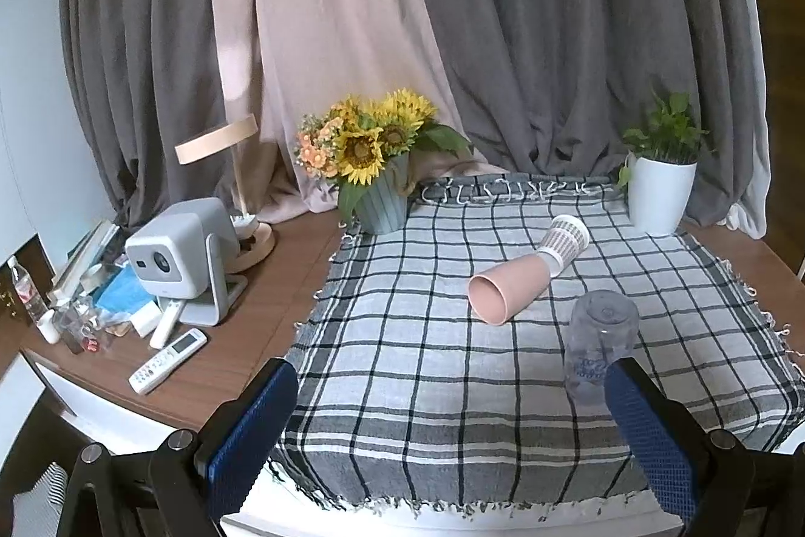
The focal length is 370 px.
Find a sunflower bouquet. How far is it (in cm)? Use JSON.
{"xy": [349, 145], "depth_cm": 58.1}
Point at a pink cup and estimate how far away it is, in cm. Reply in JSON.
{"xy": [507, 288], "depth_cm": 47.1}
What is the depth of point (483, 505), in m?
0.404
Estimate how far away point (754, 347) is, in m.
0.385
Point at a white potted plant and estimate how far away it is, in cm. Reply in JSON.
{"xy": [655, 172], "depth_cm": 58.7}
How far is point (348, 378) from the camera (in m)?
0.439
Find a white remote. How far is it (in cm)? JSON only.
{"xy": [167, 359], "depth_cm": 44.5}
